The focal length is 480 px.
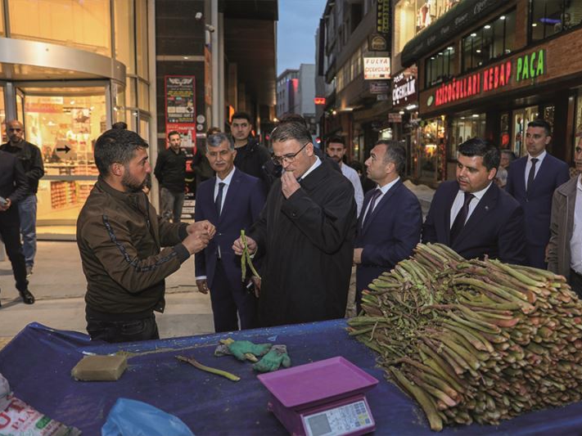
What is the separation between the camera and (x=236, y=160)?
5888 millimetres

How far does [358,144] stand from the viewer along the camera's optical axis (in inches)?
1695

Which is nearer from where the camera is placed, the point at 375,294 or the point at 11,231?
the point at 375,294

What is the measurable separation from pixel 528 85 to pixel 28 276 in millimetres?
14280

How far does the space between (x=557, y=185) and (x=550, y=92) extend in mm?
10364

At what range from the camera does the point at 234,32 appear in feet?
63.7

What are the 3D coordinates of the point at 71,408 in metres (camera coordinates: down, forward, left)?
(0.79, 1.99, 0.90)

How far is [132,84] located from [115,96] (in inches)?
64.4

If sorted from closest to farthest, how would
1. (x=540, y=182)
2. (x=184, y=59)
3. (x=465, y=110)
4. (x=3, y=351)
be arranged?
(x=3, y=351)
(x=540, y=182)
(x=184, y=59)
(x=465, y=110)

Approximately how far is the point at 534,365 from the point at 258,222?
2.24m

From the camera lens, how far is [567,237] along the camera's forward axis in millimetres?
3928

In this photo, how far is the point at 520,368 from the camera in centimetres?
180

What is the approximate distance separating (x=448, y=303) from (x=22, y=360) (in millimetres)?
2060

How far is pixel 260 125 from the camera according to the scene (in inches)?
2423

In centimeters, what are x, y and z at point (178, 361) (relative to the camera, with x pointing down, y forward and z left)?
(71, 238, 56)

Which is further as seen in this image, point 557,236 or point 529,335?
point 557,236

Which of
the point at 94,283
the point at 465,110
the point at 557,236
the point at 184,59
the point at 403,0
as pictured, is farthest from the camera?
the point at 403,0

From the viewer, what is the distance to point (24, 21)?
31.4ft

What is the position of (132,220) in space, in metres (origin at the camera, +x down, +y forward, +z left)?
(0.01, 2.81, 0.92)

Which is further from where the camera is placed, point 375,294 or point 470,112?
point 470,112

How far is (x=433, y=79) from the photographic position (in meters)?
23.1

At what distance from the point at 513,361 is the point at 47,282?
22.4 ft

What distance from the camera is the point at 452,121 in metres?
22.0
